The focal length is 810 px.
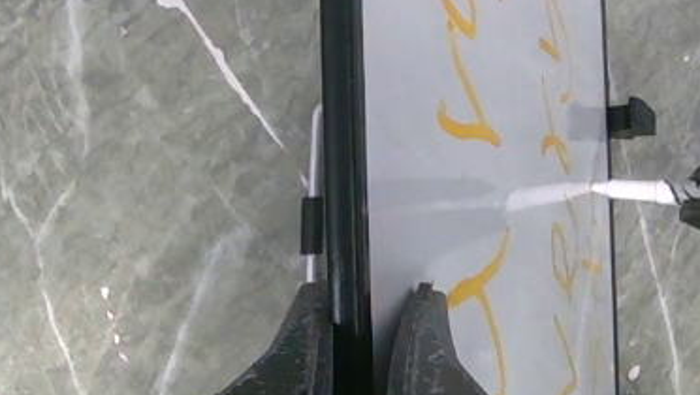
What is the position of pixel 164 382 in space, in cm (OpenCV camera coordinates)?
(-8.1, 8.2, 36.5)

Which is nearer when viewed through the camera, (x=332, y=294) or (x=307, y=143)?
(x=332, y=294)

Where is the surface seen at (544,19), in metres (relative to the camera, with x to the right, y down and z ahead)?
(0.062, -0.056, 0.253)

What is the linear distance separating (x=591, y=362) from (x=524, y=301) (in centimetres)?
11.7

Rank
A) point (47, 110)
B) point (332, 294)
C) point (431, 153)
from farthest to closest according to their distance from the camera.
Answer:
point (47, 110)
point (431, 153)
point (332, 294)

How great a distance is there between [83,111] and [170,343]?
0.356ft

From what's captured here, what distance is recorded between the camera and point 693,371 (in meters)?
0.42

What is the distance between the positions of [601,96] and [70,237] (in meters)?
0.24

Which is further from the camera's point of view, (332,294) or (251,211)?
(251,211)

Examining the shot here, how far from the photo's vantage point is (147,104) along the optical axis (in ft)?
1.22

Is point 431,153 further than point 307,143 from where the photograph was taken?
No

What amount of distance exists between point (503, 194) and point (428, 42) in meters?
0.06

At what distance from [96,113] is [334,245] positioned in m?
0.27

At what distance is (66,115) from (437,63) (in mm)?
247

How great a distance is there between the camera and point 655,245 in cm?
41.8

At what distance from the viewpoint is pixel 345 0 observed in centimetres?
12.5

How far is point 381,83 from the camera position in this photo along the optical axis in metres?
0.13

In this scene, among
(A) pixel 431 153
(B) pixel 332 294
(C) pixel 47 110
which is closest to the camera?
(B) pixel 332 294

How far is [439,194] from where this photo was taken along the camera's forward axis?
0.16 meters

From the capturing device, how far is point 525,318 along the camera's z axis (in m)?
0.21

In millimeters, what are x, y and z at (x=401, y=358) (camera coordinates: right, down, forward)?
(7, 21, 104)

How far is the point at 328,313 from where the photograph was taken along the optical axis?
0.12m

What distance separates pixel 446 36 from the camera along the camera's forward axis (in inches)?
6.55
